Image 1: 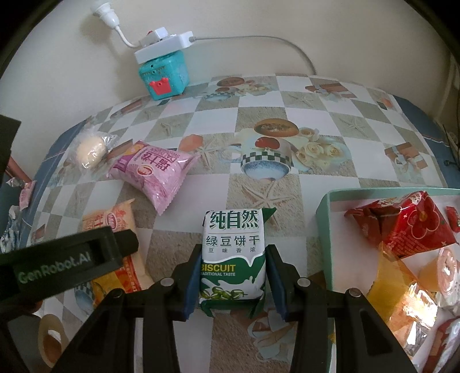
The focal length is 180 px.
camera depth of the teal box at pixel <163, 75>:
24.3 centimetres.
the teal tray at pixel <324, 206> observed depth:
11.4 centimetres.
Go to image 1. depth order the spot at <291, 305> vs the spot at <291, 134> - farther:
The spot at <291, 134>.
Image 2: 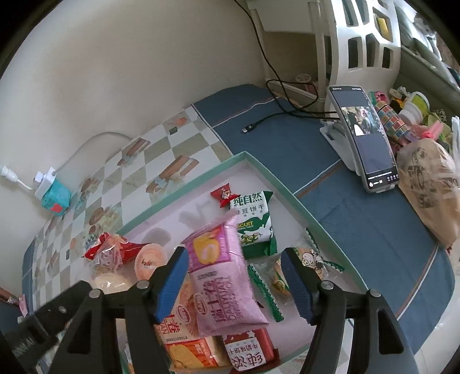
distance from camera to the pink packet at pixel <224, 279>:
12.5 centimetres.
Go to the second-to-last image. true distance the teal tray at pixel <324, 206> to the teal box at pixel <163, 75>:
33.2 centimetres.
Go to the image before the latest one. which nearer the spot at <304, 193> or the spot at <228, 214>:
The spot at <228, 214>.
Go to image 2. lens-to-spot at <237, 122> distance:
33.0 centimetres.
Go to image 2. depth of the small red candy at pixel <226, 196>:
22.0 centimetres.
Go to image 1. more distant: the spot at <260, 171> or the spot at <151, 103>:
The spot at <151, 103>.
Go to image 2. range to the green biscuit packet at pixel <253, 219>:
18.0 centimetres.
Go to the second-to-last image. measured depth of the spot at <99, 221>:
12.2 centimetres.
